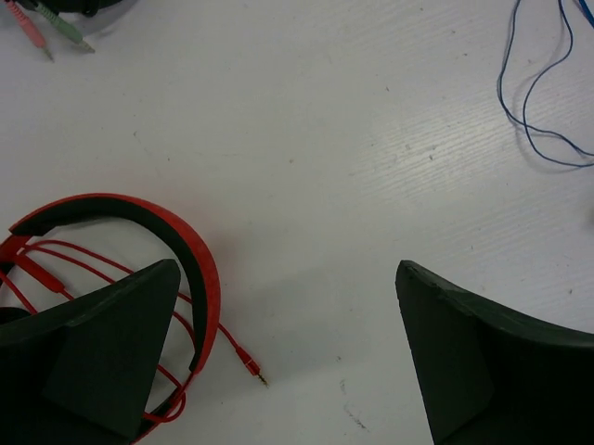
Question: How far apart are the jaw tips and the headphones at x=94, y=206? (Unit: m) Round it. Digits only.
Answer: 0.17

